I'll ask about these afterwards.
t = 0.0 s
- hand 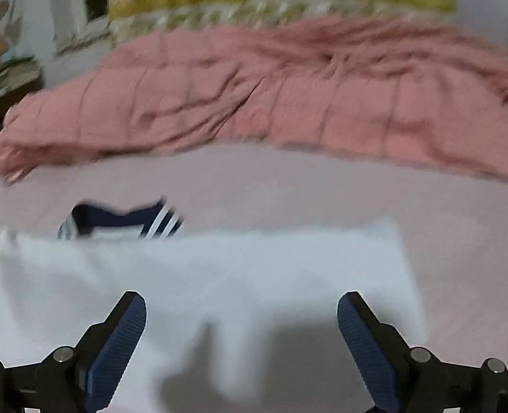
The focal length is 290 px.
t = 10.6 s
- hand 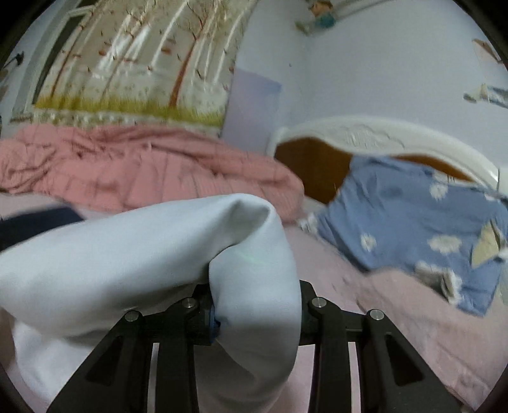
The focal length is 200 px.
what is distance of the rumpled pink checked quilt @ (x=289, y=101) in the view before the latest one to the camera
approx. 51.4 cm
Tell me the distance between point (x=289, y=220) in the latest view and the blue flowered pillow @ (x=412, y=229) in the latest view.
approx. 41.5 cm
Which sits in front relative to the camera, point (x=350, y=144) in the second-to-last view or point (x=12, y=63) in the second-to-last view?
point (x=350, y=144) in the second-to-last view
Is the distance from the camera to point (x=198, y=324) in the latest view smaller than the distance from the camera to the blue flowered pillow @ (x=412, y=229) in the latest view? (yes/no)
yes
